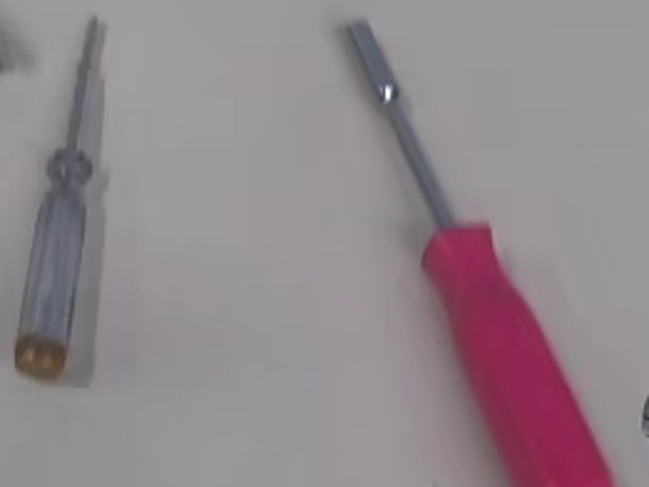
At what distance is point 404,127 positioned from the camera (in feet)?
0.935

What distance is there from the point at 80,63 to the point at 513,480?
169 mm

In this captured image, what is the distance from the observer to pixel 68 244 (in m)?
0.245

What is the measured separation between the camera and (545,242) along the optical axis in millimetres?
272

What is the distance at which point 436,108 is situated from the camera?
0.298 m

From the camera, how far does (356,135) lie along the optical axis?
28.6 centimetres

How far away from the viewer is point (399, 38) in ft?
1.031

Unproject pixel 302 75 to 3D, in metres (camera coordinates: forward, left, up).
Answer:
(0.298, 0.007, 0.049)

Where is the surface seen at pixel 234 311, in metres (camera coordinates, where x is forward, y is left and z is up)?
(0.244, 0.023, -0.017)

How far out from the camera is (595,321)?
0.851 feet

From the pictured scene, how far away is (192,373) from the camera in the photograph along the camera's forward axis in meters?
0.231

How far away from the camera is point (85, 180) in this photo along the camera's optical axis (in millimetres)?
259

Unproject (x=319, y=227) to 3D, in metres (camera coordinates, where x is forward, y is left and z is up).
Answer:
(0.264, 0.002, 0.004)

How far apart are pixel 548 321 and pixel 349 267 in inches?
2.09
